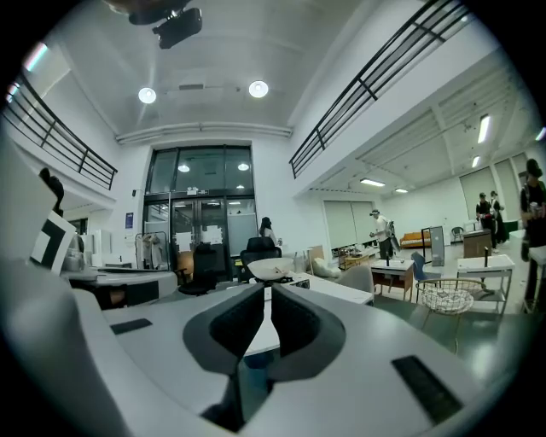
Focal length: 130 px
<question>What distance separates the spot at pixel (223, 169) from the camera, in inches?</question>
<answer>150.3 in</answer>
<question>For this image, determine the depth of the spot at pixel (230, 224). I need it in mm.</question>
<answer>3595 mm</answer>
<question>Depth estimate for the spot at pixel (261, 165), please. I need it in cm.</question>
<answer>380.2 cm</answer>
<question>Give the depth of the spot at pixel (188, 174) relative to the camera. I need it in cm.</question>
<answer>351.7 cm</answer>
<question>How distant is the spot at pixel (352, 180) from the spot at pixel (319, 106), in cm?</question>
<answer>221.3 cm</answer>
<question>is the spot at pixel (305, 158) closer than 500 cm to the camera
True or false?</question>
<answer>True</answer>
